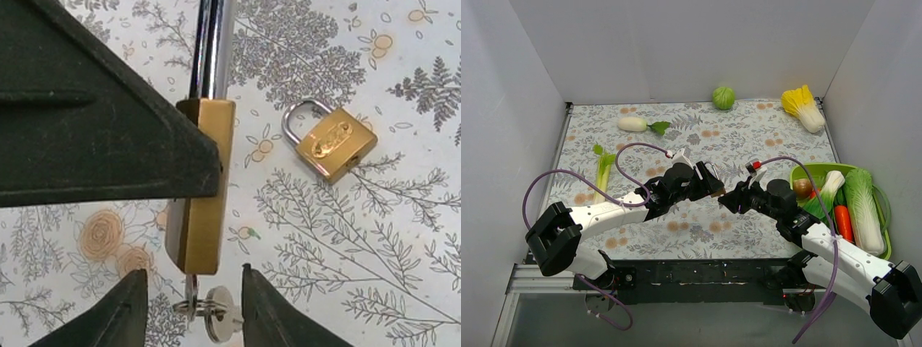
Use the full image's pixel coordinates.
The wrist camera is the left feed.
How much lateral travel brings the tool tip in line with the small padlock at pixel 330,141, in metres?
0.077 metres right.
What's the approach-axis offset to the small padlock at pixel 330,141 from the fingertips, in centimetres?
Approx. 13.0 centimetres.
